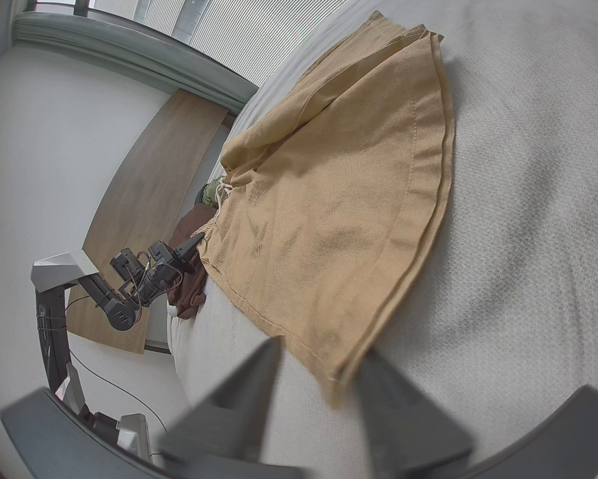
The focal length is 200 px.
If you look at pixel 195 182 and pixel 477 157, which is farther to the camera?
pixel 195 182

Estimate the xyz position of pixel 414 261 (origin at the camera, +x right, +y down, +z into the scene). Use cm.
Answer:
(5.4, 1.1, 8.2)

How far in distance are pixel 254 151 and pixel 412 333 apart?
26.8 centimetres

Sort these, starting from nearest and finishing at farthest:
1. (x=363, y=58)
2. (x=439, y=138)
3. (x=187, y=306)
(x=439, y=138) < (x=363, y=58) < (x=187, y=306)

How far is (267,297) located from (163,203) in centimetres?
97.8

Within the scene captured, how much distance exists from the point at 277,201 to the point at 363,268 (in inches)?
5.52

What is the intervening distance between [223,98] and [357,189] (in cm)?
140.3

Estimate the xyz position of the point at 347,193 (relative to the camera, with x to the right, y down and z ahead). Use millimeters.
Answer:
(35, -33, 136)

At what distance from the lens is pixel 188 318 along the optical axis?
0.391 metres

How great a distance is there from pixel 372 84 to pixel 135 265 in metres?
0.498

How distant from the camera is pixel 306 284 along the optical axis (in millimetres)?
141

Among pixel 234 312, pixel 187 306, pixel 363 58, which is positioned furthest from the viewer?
pixel 187 306

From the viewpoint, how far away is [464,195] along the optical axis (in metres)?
0.070

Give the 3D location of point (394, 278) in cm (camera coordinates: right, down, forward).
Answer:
(4.6, 1.9, 8.7)

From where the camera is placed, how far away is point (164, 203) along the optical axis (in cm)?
87.1

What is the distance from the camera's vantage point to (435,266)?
0.244 feet

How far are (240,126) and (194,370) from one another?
92.0cm

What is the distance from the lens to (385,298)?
84 millimetres

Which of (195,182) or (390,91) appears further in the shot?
(195,182)

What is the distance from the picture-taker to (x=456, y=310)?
6.1cm

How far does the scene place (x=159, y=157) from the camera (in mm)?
888

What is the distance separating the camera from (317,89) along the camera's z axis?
0.140 meters

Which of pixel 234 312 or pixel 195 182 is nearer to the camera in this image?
pixel 234 312
